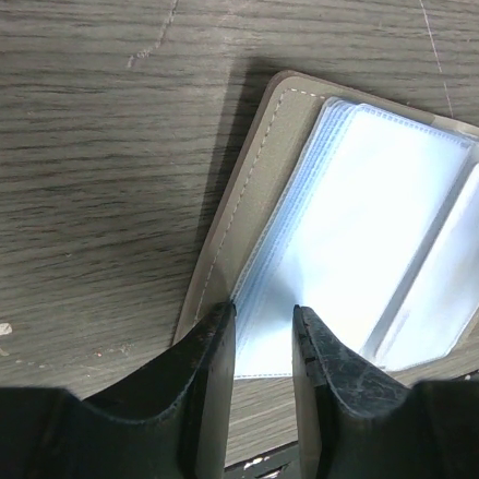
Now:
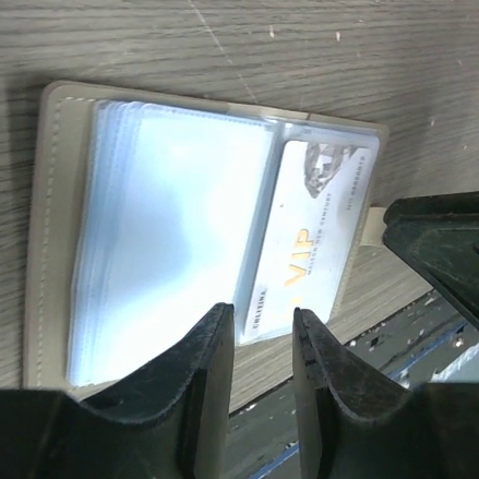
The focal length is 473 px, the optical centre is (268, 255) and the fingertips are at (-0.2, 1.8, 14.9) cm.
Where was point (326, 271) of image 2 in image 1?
[466, 301]
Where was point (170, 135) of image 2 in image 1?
[372, 141]
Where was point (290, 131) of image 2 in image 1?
out of view
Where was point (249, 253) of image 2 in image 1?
[406, 275]
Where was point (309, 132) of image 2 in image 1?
out of view
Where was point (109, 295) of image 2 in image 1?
[271, 293]
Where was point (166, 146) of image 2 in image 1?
[365, 152]
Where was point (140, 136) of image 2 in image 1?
[344, 138]
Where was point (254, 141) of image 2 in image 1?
[446, 158]
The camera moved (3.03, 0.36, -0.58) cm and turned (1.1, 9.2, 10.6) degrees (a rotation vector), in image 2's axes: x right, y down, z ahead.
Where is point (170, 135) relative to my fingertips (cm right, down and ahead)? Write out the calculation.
Same point in image 1: (372, 141)
Lens distortion: small
With the camera's turn undone = (372, 141) rotated by (-1.1, -9.2, -10.6) degrees = (273, 143)
Shift in x = 273 - 170 = 103 px
Pixels from centre = 273 - 268 = 5 px
Depth = (focal length * move right - pixels from centre * move ahead) / shift = (473 * 3.03 - 5 * (-0.58)) / 103 = (1433.19 - (-2.9)) / 103 = 1436.09 / 103 = 13.9 cm
Right of the camera = (x - centre x) * depth / focal length = (170 - 268) * 13.9 / 473 = -2.9 cm
Down from the camera = (y - centre y) * depth / focal length = (135 - 255) * 13.9 / 473 = -3.5 cm
Offset = (right, down, depth) - fingertips = (-2.9, -3.5, 13.9) - (-0.2, 1.8, 14.9) = (-2.7, -5.3, -1.0) cm
Would the fingertips close on that exact spot? no
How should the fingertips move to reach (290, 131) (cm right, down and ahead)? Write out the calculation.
Same point in image 1: out of view, so can't triangulate
Estimated depth: about 17.5 cm
Right of the camera = (x - centre x) * depth / focal length = (290 - 268) * 17.5 / 473 = 0.8 cm
Down from the camera = (y - centre y) * depth / focal length = (131 - 255) * 17.5 / 473 = -4.6 cm
Offset = (right, down, depth) - fingertips = (0.8, -4.6, 17.5) - (-0.2, 1.8, 14.9) = (1.0, -6.4, 2.6) cm
Would the fingertips close on that exact spot? no
